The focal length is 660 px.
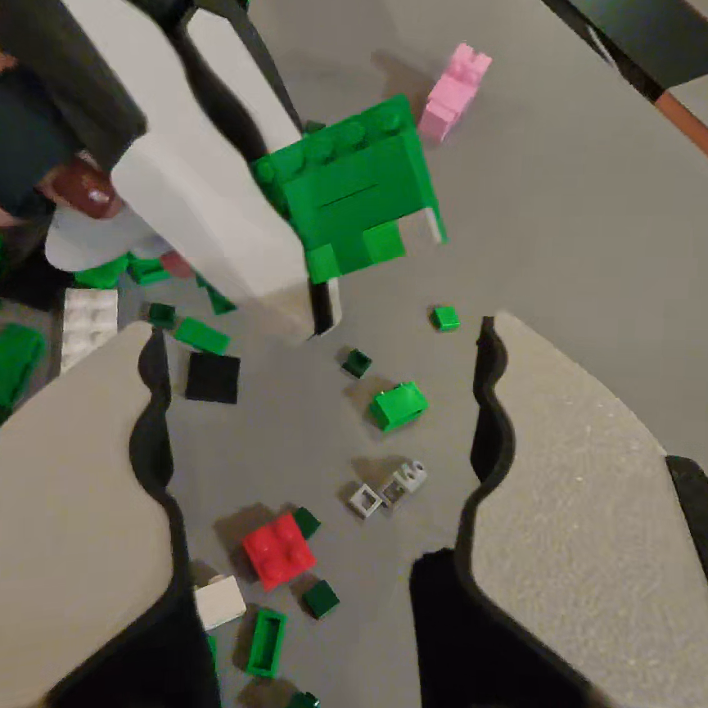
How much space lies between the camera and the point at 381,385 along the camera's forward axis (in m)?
0.23

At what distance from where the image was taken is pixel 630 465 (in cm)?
9.0

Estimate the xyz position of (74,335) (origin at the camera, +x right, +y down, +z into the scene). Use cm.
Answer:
(-8.7, -0.6, 20.2)

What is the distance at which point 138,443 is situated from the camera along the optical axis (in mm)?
92

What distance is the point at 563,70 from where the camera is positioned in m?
0.36

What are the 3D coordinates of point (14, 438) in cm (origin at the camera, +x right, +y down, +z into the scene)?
(-4.8, 1.2, 9.1)

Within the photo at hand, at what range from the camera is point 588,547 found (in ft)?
0.26

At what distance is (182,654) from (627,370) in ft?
0.74

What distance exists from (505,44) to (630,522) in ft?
1.09

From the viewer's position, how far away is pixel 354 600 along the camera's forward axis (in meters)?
0.19

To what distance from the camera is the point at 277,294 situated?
5.78 inches

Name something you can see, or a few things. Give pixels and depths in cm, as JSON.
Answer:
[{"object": "red brick", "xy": [278, 549], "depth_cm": 18.2}, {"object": "grey table", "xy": [651, 264], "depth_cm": 29.7}]

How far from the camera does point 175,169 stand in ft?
0.44
